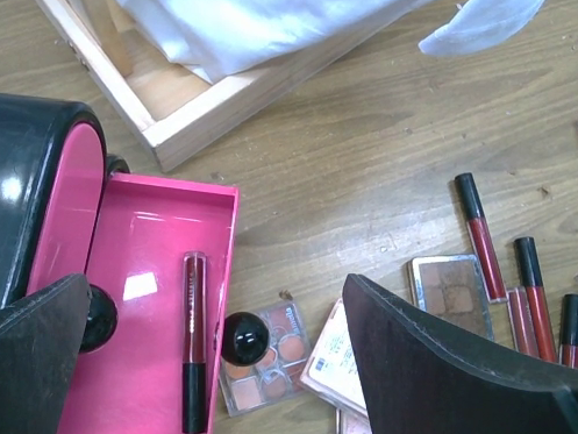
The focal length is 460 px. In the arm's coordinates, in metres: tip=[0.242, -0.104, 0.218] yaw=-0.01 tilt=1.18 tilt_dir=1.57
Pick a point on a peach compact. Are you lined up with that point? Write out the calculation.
Peach compact: at (269, 382)
Going straight down, the gripper lands at: (225, 317)
Offset right in the image ≈ 0.027 m
Offset up in the image ≈ -0.034 m
Image right, in the arm's axes = (cos(yaw), sin(yaw)) = (cos(-0.01), sin(-0.01)) = (1.000, -0.010)
Image up, in the arm's axes = (-sin(yaw), cos(yaw)) = (0.010, 1.000)
Move = offset right × image right + offset up × image up = 0.027 × (1.000, -0.010) + (-0.034) × (0.010, 1.000) = (0.027, -0.034) m
Target = tip + move = (0.242, -0.104) + (0.027, -0.034) = (0.269, -0.138) m
Length of the move = √(0.027² + (-0.034)²) = 0.043 m
Lined up (within 0.02 m)? 0.043 ≥ 0.02, so no
